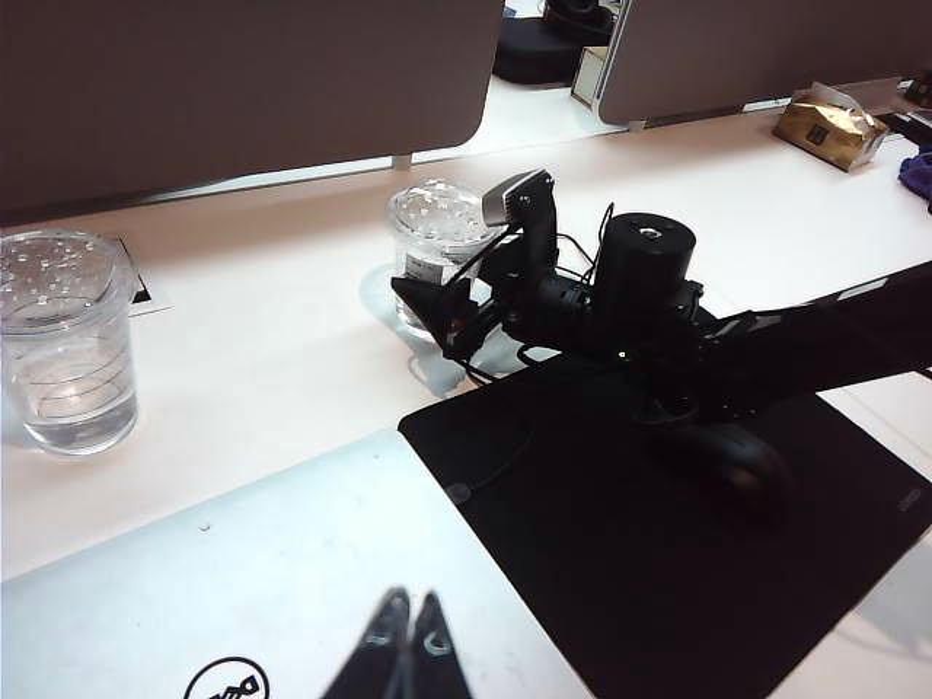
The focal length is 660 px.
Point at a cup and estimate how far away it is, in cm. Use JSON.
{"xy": [66, 280], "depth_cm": 37.8}
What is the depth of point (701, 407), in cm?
45.2
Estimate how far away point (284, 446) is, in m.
0.470
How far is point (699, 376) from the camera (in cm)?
44.6
